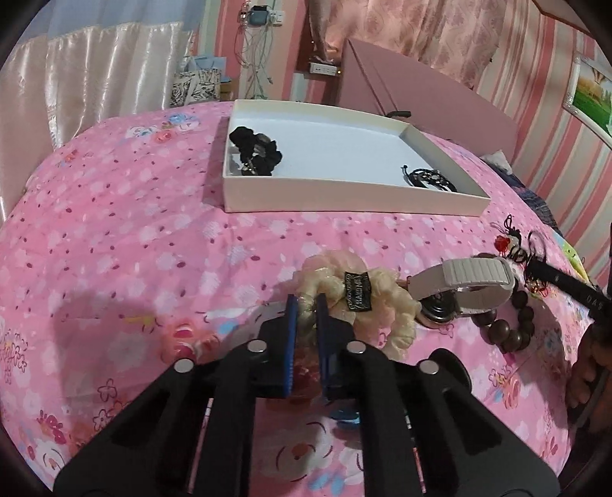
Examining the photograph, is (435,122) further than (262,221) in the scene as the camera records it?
Yes

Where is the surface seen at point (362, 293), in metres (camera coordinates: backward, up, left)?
(-0.121, -0.026, -0.030)

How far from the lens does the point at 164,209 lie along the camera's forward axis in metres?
0.170

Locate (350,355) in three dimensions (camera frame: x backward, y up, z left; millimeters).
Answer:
(-73, -38, -15)

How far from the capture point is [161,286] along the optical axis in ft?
0.411

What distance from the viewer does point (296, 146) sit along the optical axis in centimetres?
28.4

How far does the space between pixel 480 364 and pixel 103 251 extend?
0.287 m

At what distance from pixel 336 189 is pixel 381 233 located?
0.055 metres

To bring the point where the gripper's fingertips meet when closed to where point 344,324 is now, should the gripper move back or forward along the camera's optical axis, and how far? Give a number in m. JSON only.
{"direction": "back", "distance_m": 0.036}

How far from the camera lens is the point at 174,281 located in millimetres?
130

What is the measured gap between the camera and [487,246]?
0.220 meters

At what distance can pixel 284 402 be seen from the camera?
0.096 m

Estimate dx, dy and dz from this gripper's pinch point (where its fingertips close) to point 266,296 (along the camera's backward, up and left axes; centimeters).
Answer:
(-0.6, 0.3, 2.3)

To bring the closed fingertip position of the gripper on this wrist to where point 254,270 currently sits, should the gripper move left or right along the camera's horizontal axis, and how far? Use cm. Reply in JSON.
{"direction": "left", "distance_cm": 3.2}

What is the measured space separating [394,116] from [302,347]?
1410 millimetres

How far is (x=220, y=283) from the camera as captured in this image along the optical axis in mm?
136

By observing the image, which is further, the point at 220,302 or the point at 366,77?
the point at 366,77

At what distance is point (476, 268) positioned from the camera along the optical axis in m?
0.121

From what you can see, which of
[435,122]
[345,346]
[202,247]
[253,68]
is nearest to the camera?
[345,346]

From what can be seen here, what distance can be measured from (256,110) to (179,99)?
0.563 meters

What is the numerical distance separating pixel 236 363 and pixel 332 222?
0.478 ft

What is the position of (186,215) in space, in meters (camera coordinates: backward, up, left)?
(-0.170, 0.023, 0.095)

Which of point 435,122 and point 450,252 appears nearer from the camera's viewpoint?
point 450,252

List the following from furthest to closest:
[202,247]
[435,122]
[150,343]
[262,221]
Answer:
[435,122] → [262,221] → [202,247] → [150,343]

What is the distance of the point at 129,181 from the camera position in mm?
183

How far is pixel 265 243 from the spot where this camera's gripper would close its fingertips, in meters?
0.057

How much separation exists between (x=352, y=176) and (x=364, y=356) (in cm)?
21.8
